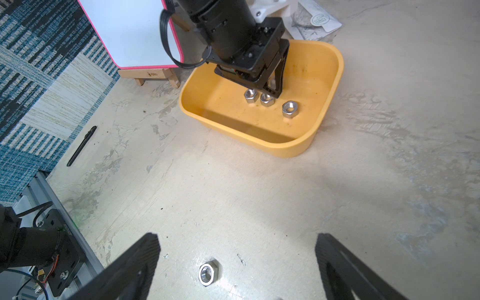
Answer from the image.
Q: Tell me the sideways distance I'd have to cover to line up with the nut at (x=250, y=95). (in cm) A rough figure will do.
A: 2 centimetres right
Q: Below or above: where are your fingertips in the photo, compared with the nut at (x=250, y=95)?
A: below
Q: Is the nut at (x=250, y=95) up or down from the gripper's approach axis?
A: up
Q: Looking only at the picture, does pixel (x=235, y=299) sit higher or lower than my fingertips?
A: lower
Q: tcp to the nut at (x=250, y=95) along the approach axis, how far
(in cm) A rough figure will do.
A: 27 centimetres
